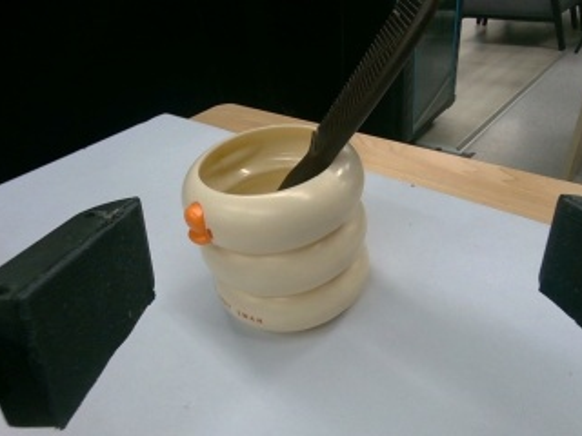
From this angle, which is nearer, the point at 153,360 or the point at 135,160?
the point at 153,360

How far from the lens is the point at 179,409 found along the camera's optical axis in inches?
8.52

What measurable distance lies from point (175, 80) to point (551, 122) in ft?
5.595

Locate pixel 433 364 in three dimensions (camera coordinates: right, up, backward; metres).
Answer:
(0.079, -0.080, -0.211)

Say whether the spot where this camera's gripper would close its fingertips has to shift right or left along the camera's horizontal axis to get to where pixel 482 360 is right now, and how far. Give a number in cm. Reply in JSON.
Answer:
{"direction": "right", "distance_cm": 8.8}

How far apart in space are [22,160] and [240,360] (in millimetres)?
1142

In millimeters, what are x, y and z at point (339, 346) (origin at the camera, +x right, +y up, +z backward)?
(29, -76, -231)

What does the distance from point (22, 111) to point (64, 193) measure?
813mm

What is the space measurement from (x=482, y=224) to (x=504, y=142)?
168.4 centimetres

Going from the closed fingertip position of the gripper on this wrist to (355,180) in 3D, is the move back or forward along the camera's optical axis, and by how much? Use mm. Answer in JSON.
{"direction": "forward", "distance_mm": 96}

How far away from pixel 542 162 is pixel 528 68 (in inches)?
47.77

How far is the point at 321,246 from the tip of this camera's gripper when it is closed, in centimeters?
9.8

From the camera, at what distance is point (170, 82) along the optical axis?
4.223 ft

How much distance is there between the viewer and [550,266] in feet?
0.283

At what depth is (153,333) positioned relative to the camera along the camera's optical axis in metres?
0.263

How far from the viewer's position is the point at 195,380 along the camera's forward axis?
23.0cm

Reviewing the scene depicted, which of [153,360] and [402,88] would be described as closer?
[153,360]

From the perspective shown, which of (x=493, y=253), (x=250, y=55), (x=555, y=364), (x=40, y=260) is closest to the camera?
(x=40, y=260)

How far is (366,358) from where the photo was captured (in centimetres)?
22.1

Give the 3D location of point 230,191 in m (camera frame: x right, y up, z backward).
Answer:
(-0.039, 0.017, -0.261)

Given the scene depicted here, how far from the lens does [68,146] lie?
116.8 cm

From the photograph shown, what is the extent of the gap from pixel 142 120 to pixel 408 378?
1256mm

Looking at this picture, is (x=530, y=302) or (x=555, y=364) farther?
(x=530, y=302)

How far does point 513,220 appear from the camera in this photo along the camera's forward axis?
0.292m

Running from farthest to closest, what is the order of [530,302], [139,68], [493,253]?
[139,68], [493,253], [530,302]

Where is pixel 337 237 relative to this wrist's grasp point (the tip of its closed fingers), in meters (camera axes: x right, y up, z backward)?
(0.009, -0.002, -0.101)

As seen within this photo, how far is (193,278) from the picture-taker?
0.979ft
